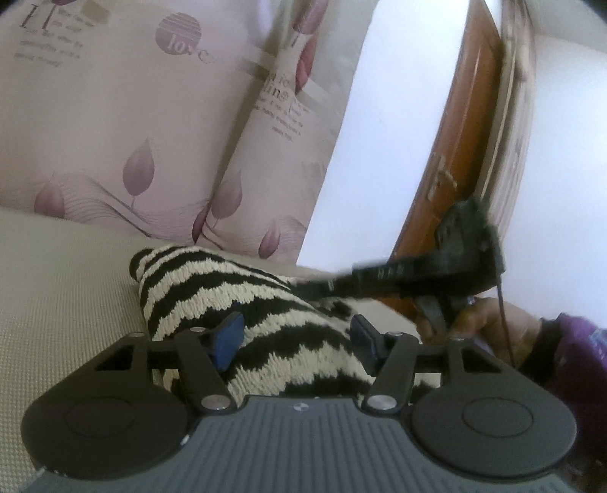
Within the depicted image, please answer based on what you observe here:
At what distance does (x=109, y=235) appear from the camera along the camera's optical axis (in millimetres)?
356

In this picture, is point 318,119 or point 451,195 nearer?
point 318,119

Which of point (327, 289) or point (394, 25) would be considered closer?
point (327, 289)

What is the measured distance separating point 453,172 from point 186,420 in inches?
48.08

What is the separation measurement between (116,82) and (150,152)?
0.134m

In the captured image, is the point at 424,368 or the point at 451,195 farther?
the point at 451,195

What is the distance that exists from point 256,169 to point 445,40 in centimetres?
89.3

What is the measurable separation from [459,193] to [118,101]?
1.267 metres

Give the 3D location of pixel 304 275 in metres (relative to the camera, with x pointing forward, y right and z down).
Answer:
(0.603, 0.011, 0.047)

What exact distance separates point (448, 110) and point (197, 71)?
2.904 ft

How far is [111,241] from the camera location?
339mm

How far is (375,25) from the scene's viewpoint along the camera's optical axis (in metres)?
0.528

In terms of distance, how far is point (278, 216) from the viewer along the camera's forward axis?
581 mm

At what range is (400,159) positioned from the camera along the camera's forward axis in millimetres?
780

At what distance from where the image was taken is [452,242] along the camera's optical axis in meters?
0.225

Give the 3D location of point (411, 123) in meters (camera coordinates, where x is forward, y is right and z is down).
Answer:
(0.748, 0.344, -0.399)

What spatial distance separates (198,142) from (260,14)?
0.264 metres

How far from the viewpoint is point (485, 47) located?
0.857 meters

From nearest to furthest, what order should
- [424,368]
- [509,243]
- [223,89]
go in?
[424,368] < [223,89] < [509,243]

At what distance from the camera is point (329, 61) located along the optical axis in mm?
475

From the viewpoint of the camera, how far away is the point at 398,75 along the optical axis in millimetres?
641

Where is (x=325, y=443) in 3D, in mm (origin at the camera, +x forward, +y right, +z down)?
(46, 5, 37)

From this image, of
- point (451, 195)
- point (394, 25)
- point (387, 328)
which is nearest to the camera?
point (387, 328)
